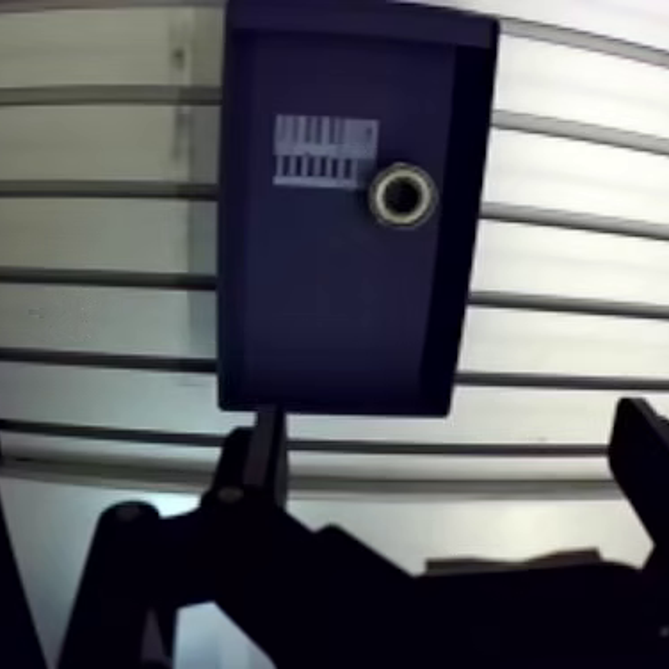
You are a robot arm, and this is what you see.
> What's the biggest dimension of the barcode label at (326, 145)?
50 mm
